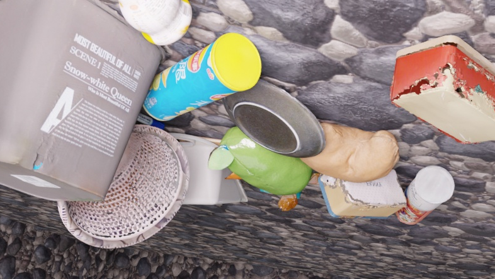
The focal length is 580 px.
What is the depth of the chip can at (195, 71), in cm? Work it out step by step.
Opposite edges: (142, 104), (261, 58)
Physical size across the view ≈ 17.1 cm
Size in the image = sqrt((261 - 142)^2 + (104 - 58)^2) = 128 px
Depth = focal length * physical size / size in the image = 580 * 17.1 / 128 = 77.5 cm
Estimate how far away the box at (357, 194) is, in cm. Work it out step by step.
Opposite edges: (323, 198), (403, 192)
Physical size across the view ≈ 14.8 cm
Size in the image = sqrt((403 - 323)^2 + (198 - 192)^2) = 80 px
Depth = focal length * physical size / size in the image = 580 * 14.8 / 80 = 107.3 cm
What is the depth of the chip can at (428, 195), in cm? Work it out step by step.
Opposite edges: (395, 214), (450, 173)
Physical size across the view ≈ 13.3 cm
Size in the image = sqrt((450 - 395)^2 + (214 - 173)^2) = 69 px
Depth = focal length * physical size / size in the image = 580 * 13.3 / 69 = 111.8 cm
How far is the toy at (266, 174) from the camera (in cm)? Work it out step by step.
Opposite edges: (220, 143), (302, 190)
Physical size across the view ≈ 17.4 cm
Size in the image = sqrt((302 - 220)^2 + (190 - 143)^2) = 95 px
Depth = focal length * physical size / size in the image = 580 * 17.4 / 95 = 106.2 cm
